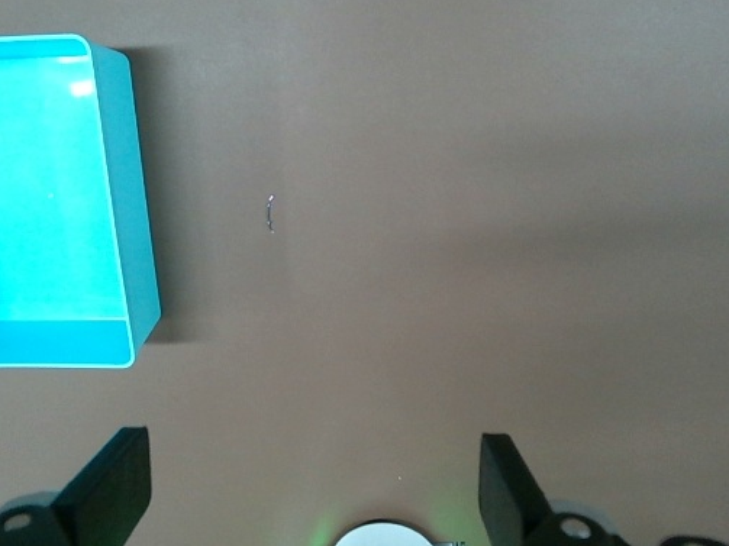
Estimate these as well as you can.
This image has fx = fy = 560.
The z-distance from the camera to point (5, 307) is 670 mm.
The z-distance from the camera to point (528, 57) is 562 mm.
The z-distance from the camera to point (616, 372) is 673 mm.
